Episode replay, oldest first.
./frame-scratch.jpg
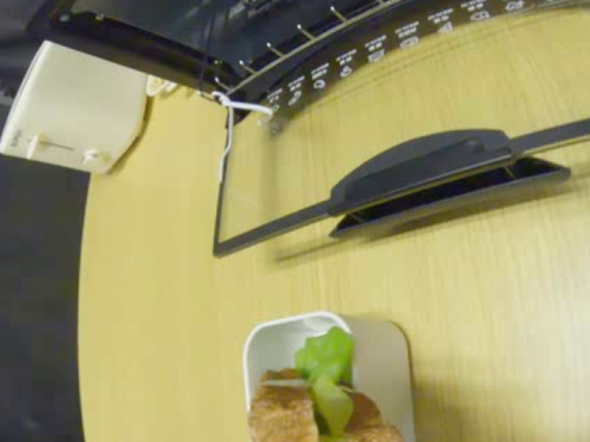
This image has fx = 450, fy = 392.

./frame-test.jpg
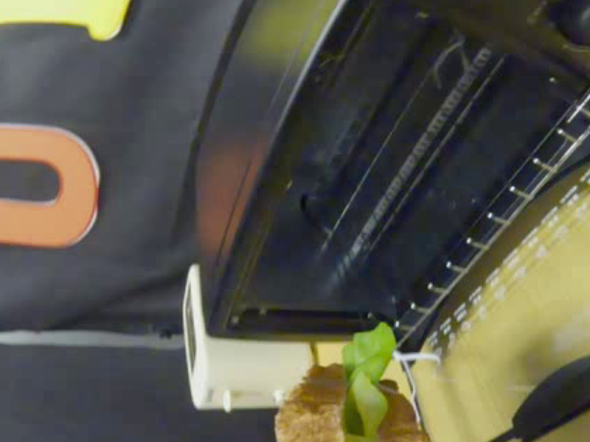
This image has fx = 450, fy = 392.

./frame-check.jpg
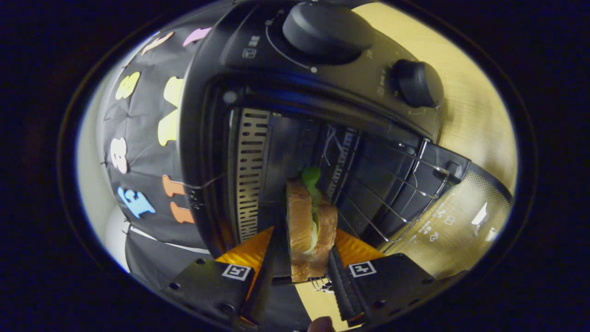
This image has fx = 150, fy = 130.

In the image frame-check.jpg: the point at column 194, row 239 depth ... 24.7 in
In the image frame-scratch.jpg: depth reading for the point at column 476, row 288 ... 7.1 in
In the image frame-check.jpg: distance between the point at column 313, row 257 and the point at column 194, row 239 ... 37.1 in
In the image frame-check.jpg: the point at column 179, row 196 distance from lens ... 21.6 in
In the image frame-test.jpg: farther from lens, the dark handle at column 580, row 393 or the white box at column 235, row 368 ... the white box
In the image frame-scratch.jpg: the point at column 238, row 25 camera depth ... 11.4 in
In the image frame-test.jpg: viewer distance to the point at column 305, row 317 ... 12.8 in
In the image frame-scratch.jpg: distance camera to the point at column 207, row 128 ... 15.9 in
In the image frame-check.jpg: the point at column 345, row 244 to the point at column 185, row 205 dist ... 31.4 in
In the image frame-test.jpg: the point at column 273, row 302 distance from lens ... 12.5 in
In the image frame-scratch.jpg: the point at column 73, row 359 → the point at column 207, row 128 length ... 24.1 in
